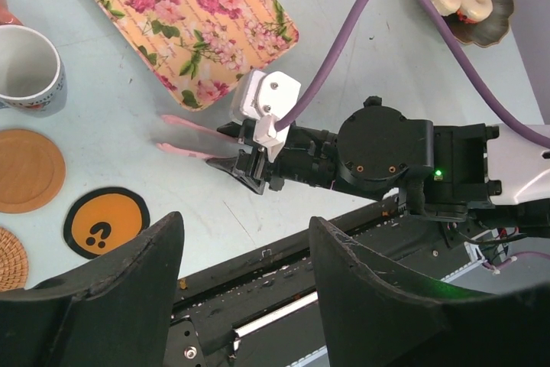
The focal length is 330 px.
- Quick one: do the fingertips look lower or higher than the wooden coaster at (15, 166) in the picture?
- In the picture, the fingertips appear lower than the wooden coaster at (15, 166).
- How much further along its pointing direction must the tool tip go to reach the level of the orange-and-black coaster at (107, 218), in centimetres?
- About 12.6 centimetres along the axis.
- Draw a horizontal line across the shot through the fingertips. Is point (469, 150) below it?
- No.
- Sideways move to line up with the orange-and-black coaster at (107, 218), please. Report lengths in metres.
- Probably 0.157 metres to the left.
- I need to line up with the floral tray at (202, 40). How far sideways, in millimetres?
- Should be 58 millimetres to the left.
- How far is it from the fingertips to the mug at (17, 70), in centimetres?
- approx 32.4 centimetres
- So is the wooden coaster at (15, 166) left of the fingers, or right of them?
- Confirmed: left.
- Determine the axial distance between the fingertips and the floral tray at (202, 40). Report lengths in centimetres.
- 34.3 centimetres more.
